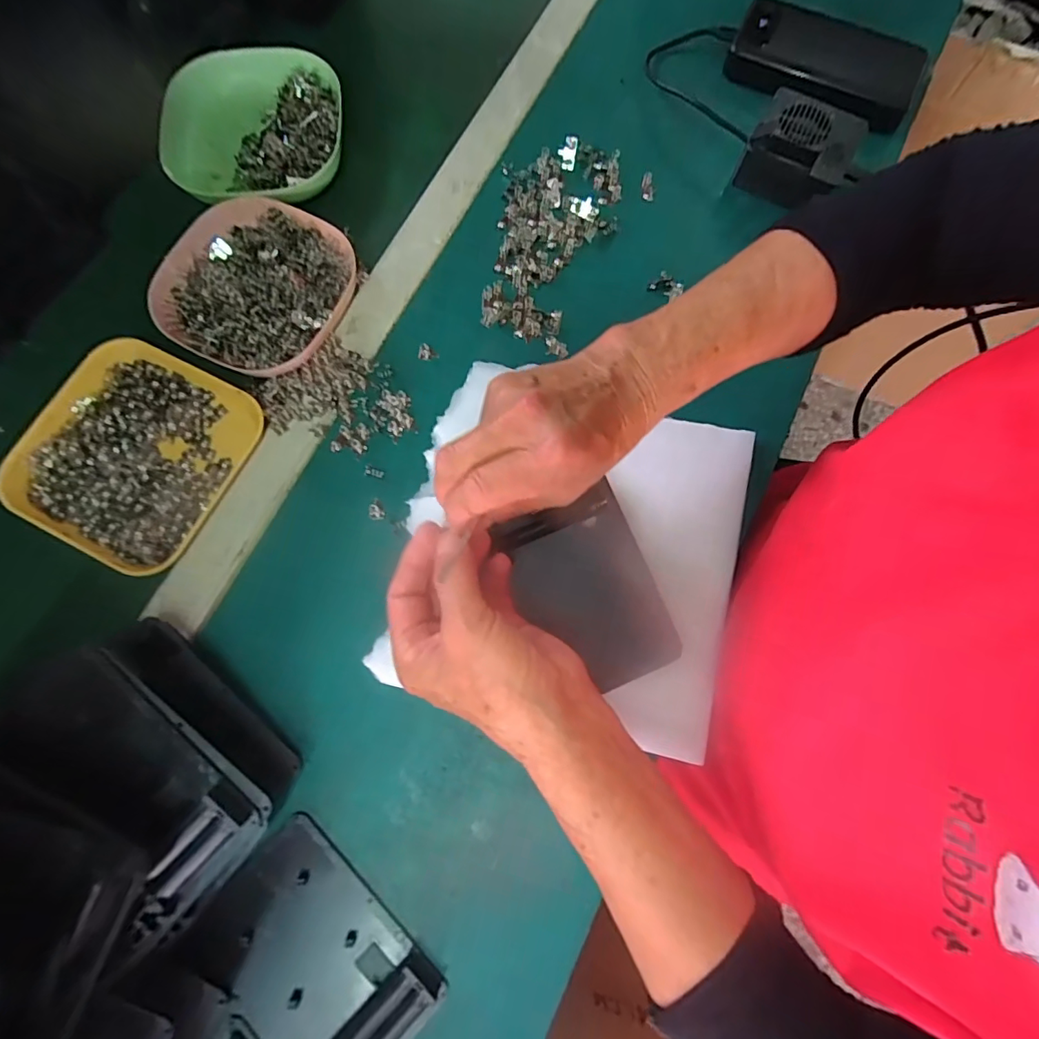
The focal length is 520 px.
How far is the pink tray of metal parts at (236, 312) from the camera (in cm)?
39.3
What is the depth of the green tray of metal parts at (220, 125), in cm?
43.5
